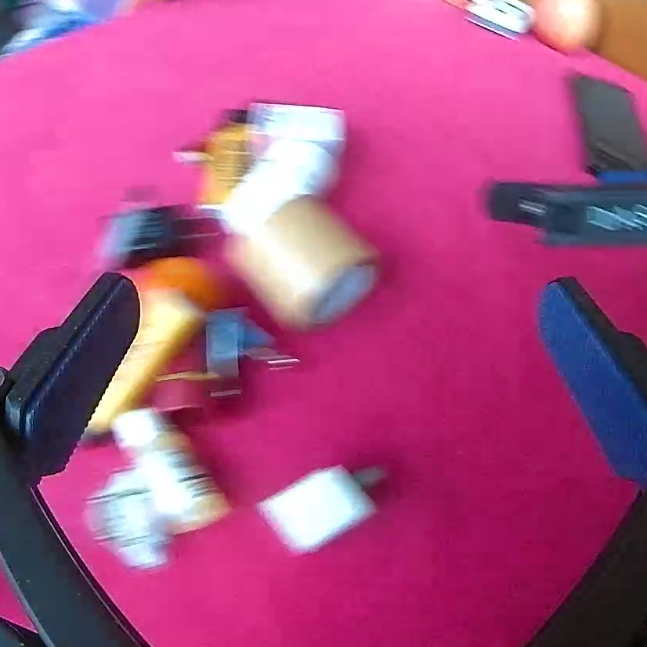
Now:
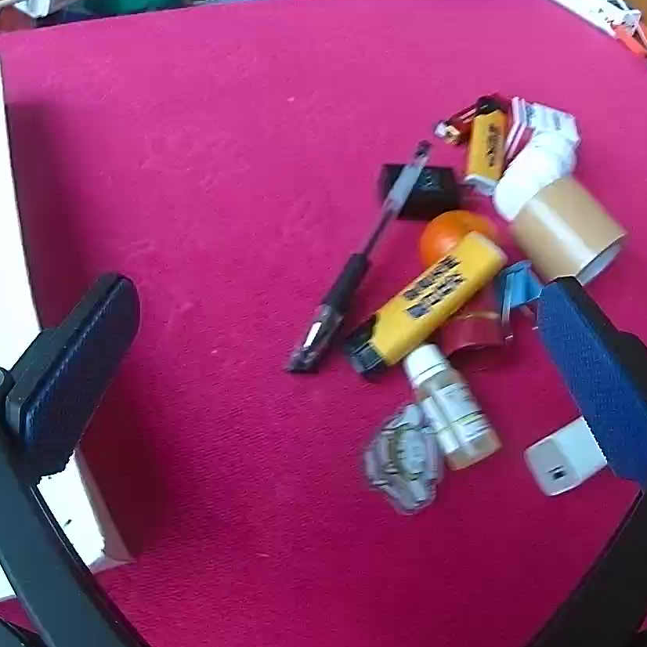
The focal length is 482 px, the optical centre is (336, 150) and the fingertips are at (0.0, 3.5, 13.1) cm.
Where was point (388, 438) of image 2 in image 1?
[97, 507]
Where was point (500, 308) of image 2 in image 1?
[204, 365]
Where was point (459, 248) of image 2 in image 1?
[154, 308]
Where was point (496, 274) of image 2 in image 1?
[196, 330]
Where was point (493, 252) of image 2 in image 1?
[181, 311]
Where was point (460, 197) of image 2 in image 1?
[182, 238]
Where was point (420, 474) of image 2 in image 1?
[142, 538]
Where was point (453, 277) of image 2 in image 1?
[149, 340]
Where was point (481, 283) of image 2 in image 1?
[178, 343]
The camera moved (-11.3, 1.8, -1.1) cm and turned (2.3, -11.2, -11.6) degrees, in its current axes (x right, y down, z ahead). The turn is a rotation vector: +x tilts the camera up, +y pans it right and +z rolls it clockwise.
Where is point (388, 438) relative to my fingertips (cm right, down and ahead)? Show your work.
In image 1: (97, 507)
Lens distortion: too large to triangulate
Estimated depth ≈ 16.1 cm
Right of the camera ≈ 2.0 cm
Down from the camera ≈ 11.1 cm
From the fingertips = (right, down, depth) − fingertips = (2.0, 11.1, 16.1) − (0.0, 3.5, 13.1) = (2.0, 7.6, 3.0) cm
Between the fingers? no
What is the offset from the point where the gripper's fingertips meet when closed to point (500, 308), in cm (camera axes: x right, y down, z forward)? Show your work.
In image 1: (204, 365)
Lens distortion: too large to triangulate
Estimated depth ≈ 20.1 cm
Right of the camera ≈ 7.5 cm
Down from the camera ≈ 7.2 cm
From the fingertips = (right, down, depth) − fingertips = (7.5, 7.2, 20.1) − (0.0, 3.5, 13.1) = (7.5, 3.7, 7.0) cm
Between the fingers? no
